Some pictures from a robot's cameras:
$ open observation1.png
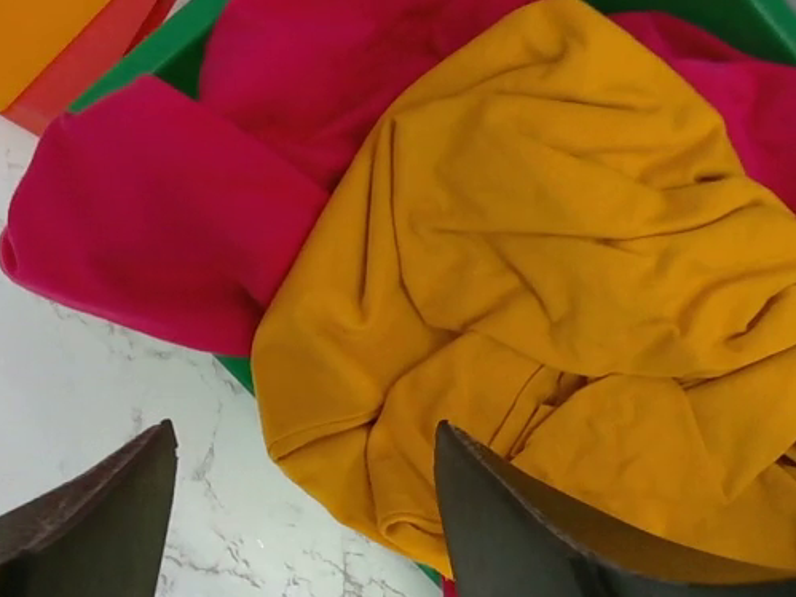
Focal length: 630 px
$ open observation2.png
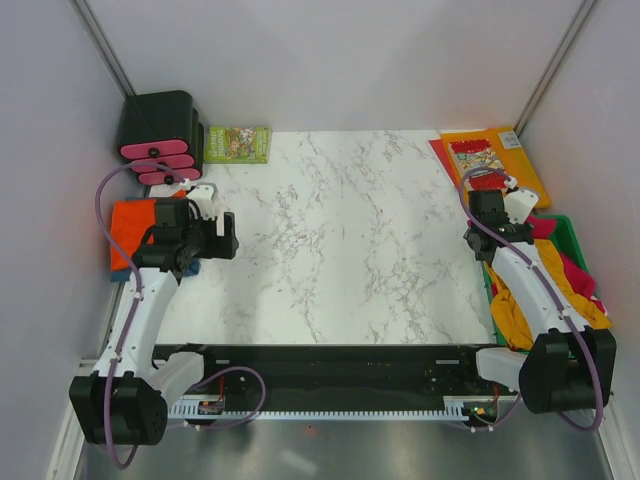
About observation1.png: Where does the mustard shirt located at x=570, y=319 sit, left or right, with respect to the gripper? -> Right.
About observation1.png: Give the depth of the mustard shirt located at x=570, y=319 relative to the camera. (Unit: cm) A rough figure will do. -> About 21 centimetres.
